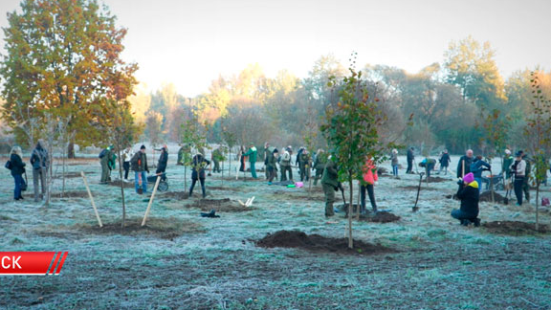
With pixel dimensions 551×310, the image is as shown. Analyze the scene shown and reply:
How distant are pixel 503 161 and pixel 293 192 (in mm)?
9050

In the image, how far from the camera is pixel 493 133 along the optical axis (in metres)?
17.7

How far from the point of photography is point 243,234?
1073cm

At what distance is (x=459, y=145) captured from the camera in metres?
63.7

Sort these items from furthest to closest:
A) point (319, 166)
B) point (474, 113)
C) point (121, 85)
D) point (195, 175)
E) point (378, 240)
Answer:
1. point (474, 113)
2. point (121, 85)
3. point (319, 166)
4. point (195, 175)
5. point (378, 240)

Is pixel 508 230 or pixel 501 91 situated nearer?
pixel 508 230

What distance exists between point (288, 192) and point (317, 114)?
37.7 metres

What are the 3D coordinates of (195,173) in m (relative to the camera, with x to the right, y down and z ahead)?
(-2.89, 0.68, 16.89)

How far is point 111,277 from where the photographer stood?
7027 millimetres

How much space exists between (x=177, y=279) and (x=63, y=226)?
5659 millimetres

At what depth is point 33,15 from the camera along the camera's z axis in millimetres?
37806

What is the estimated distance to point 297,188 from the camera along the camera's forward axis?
22.2 m

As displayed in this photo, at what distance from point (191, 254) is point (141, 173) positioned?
10.7 m

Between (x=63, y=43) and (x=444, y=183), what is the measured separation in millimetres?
31080

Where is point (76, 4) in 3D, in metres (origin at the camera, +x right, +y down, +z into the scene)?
(-16.72, -12.59, 39.62)

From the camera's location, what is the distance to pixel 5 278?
23.1 ft

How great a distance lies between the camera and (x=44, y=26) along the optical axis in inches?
1511

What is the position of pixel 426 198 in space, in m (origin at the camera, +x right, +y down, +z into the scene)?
(5.97, 1.74, 18.61)

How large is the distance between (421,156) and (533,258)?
5063cm

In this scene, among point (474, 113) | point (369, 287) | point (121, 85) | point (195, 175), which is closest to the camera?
point (369, 287)

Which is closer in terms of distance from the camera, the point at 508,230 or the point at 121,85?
the point at 508,230

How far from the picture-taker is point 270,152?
25.2 m

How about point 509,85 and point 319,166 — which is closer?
point 319,166
